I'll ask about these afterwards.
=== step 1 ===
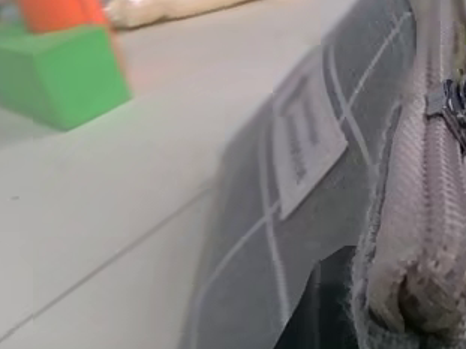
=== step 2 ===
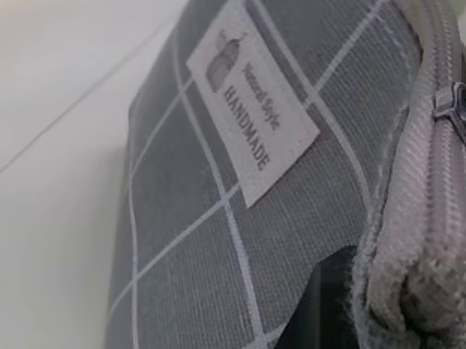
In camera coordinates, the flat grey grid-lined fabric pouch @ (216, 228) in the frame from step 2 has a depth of 14.5 centimeters.
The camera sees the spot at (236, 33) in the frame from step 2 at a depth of 17.3 centimeters.
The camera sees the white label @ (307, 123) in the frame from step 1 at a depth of 16.6 centimeters.
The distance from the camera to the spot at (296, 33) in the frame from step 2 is 14.4 centimeters.
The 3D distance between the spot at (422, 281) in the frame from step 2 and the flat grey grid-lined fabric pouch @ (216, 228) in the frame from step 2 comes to 9.2 centimeters.
